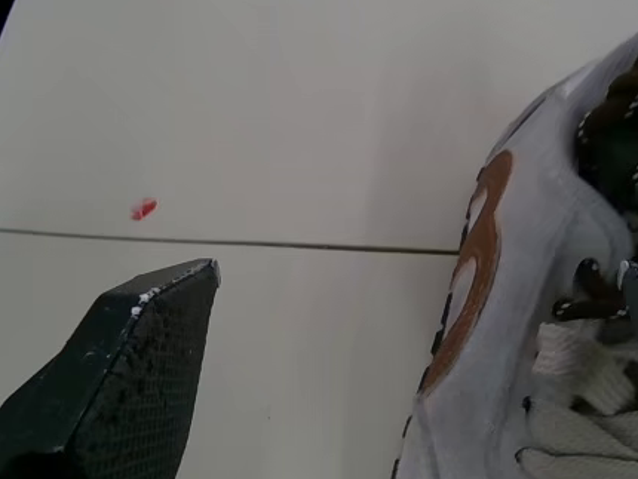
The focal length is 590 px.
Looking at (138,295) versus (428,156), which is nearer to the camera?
(138,295)

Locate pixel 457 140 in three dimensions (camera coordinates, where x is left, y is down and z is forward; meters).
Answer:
(-0.048, -0.034, 0.199)

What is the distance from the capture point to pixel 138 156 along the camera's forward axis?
20.3cm

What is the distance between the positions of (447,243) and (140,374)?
12.8 centimetres

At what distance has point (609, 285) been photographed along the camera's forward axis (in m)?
0.12

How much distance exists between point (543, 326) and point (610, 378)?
0.02 meters

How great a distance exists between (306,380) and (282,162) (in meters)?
0.07

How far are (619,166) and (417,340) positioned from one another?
0.248ft

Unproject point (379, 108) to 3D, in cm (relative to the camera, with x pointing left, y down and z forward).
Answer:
(-2.2, -4.6, 20.6)

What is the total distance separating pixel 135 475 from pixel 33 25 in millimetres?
213

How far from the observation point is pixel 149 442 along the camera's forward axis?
7.4cm

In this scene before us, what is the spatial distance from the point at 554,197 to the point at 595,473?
0.06 meters

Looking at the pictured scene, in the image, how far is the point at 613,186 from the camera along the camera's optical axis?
0.12 meters

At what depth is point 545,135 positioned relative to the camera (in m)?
0.13

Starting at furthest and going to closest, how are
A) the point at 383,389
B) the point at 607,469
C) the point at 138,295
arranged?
the point at 383,389 > the point at 607,469 > the point at 138,295

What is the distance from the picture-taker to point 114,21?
22.8 centimetres

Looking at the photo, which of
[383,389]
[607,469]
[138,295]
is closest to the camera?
[138,295]

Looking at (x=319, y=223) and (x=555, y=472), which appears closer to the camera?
(x=555, y=472)

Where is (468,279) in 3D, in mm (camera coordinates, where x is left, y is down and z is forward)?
(-36, 9, 136)

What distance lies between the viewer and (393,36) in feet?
0.72

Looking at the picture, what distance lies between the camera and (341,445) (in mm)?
159

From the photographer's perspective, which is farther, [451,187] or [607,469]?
[451,187]

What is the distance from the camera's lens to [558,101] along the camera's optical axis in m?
0.13
